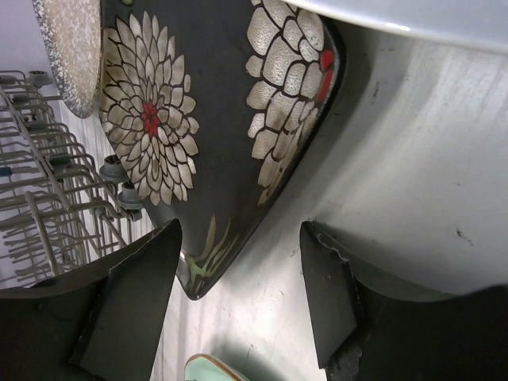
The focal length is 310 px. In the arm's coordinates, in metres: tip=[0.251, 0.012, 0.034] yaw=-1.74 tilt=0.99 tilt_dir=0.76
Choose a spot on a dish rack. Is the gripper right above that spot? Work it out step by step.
Dish rack: at (50, 202)
Spot straight below the gripper: (246, 227)
Offset right in the picture: about -0.162 m
Offset up in the picture: about -0.021 m (as if seen from straight overhead; perspective puts the point's pixel above the landing spot)
Picture right, in the arm's axes = (cos(yaw), sin(yaw)) = (cos(-1.74), sin(-1.74)) = (-0.168, -0.986)
Picture up, in the arm's axes = (-sin(yaw), cos(yaw)) = (0.986, -0.168)
Move = offset right * picture right + offset up * picture up = -0.162 * (-0.168, -0.986) + (-0.021) * (0.986, -0.168) = (0.007, 0.163) m
New position = tip + move = (0.251, 0.012) + (0.007, 0.163) = (0.258, 0.175) m
Distance to move = sqrt(0.007^2 + 0.163^2) = 0.163 m
Lined up (within 0.02 m)? 0.163 >= 0.02, so no
